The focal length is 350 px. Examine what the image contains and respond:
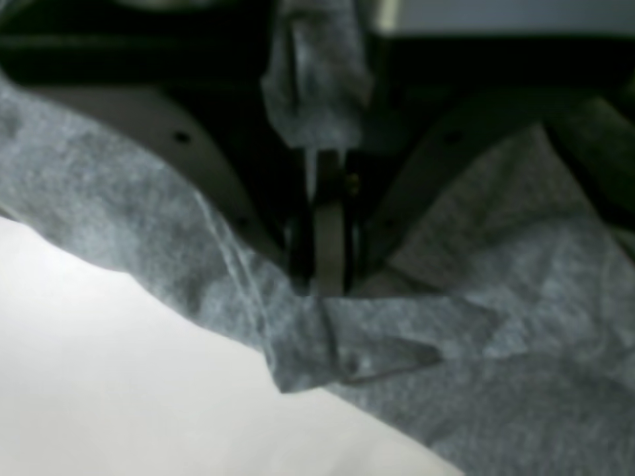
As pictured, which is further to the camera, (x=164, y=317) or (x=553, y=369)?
(x=164, y=317)

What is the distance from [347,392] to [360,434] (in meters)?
0.03

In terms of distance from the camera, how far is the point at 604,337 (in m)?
0.10

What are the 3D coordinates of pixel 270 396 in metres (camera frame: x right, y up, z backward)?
(-0.019, -0.063, -0.140)

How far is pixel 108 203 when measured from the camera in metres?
0.12

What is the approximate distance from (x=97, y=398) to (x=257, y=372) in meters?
0.07

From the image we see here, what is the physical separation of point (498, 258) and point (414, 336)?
0.114 feet

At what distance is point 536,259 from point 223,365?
0.12 meters

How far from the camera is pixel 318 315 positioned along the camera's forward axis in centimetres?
11.7

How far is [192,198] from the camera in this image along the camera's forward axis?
0.12 metres

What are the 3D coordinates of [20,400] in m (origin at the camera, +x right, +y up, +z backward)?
(-0.125, -0.069, -0.151)

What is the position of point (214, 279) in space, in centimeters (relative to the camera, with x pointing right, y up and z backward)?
(-3.5, -1.4, -11.9)

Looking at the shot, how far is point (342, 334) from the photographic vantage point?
0.12 meters

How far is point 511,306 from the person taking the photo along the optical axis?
0.352 feet

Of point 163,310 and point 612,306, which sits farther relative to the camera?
point 163,310

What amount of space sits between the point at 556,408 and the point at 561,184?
67mm

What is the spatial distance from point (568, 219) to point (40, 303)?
202 mm

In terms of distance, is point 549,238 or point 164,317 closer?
point 549,238

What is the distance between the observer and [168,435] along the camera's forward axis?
14.3cm

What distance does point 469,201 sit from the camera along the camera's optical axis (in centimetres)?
10.8

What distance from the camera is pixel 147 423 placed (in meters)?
0.14
